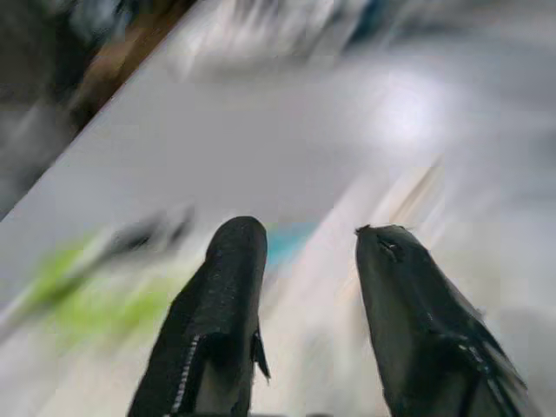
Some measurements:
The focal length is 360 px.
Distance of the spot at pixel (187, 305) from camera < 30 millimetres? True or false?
False
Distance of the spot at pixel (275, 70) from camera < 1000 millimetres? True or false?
True
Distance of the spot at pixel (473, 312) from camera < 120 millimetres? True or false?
True
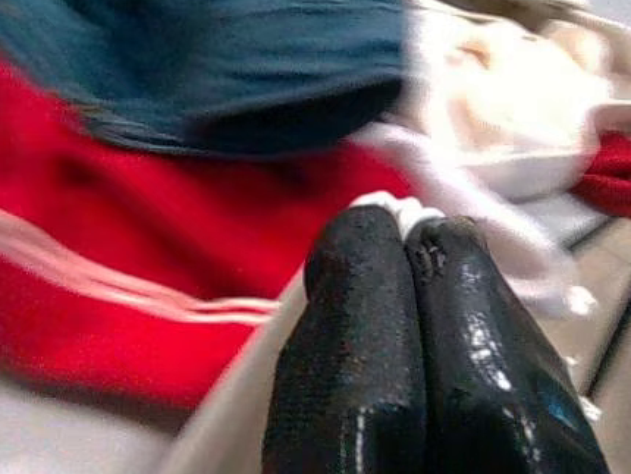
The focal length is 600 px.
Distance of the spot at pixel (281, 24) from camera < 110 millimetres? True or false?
False
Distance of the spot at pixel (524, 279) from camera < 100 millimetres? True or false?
False
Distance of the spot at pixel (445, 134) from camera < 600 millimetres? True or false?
True
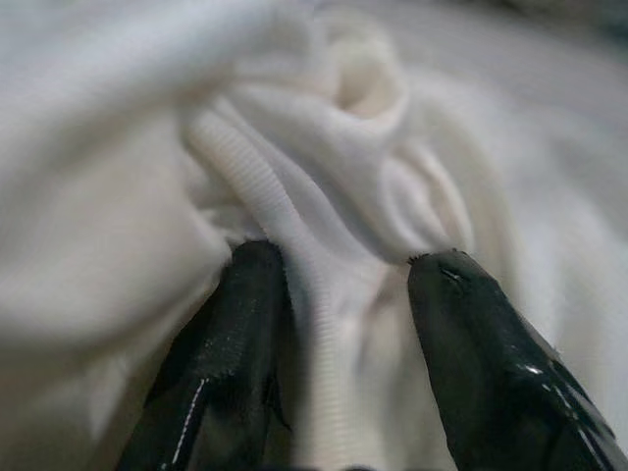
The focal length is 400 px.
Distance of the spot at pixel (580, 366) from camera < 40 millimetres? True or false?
False
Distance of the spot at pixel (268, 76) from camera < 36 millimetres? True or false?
False
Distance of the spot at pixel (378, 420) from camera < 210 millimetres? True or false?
True
